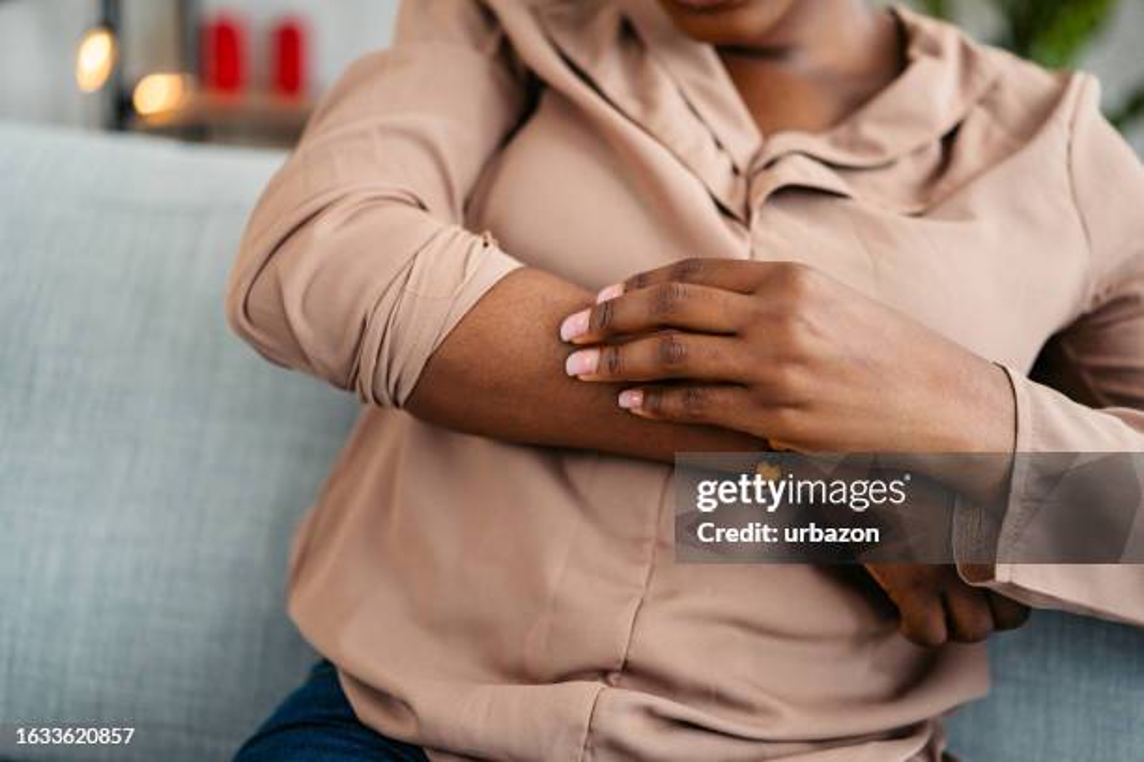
The red candle at (290, 56) sits 227 cm from the camera.
Along its longest axis, the red candle at (290, 56) measures 9 cm.
